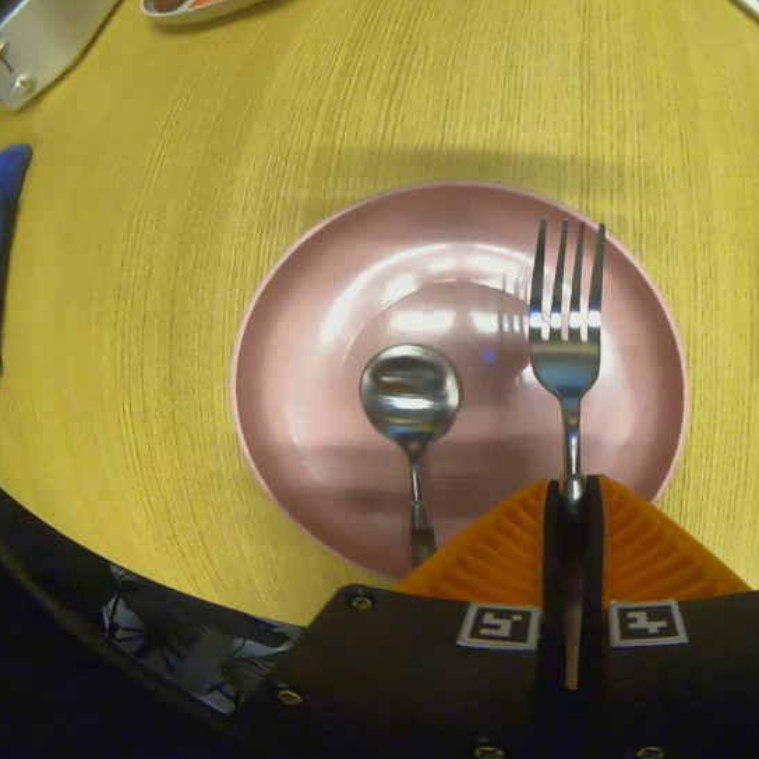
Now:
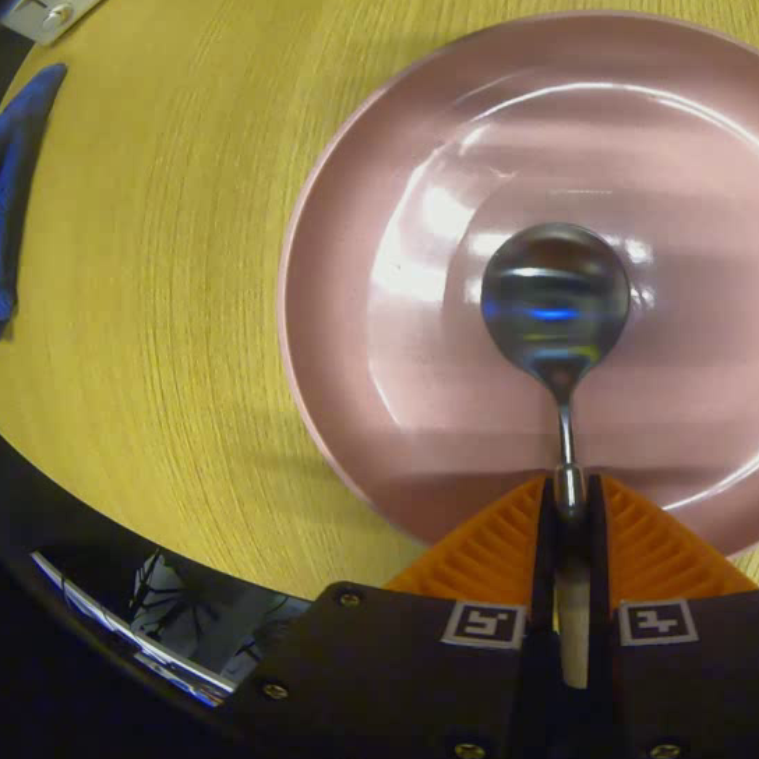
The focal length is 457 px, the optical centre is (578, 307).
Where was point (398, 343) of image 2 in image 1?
[310, 418]
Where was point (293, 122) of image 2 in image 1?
[231, 255]
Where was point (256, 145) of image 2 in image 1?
[204, 270]
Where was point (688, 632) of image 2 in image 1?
on the gripper
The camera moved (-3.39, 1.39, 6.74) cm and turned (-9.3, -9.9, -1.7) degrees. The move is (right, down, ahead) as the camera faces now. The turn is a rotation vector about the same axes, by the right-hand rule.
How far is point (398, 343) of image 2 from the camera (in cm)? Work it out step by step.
Same point in image 1: (310, 418)
Lens distortion: too large to triangulate
Estimated depth ≈ 13.7 cm
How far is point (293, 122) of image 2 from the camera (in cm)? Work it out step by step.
Same point in image 1: (231, 255)
Lens distortion: too large to triangulate
Estimated depth ≈ 13.6 cm
